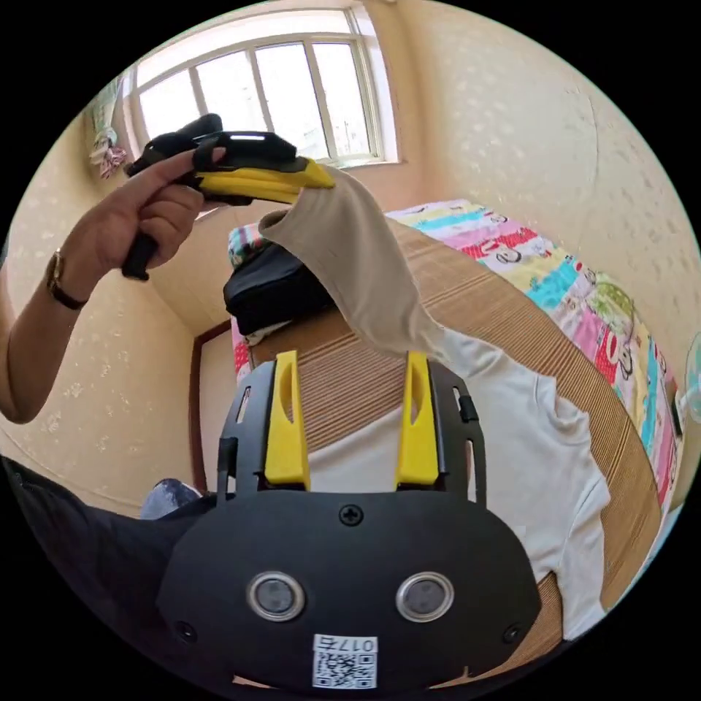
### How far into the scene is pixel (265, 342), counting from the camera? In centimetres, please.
56.1 cm

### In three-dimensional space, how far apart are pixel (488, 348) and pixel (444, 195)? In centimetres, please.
180.7 cm

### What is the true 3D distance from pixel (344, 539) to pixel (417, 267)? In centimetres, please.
78.7 cm

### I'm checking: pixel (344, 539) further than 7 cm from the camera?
no

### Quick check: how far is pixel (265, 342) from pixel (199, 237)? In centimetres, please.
133.5 cm

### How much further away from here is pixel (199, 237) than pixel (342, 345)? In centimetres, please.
58.8 cm

